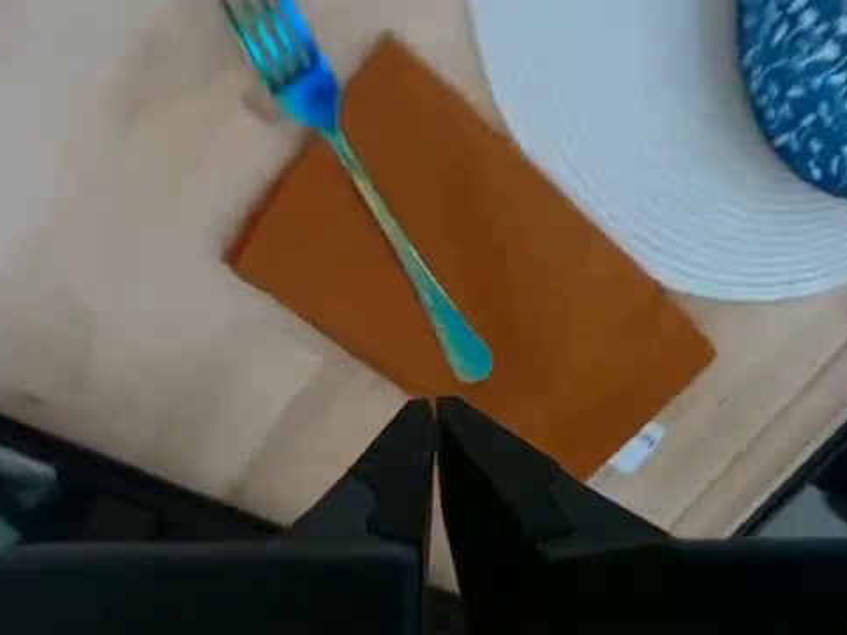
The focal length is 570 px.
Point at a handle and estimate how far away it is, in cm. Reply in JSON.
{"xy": [463, 346], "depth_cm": 26.6}
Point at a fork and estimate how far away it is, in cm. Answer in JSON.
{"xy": [276, 36], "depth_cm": 20.8}
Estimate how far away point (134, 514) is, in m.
0.252
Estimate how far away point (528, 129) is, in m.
0.238
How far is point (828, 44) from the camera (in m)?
0.236
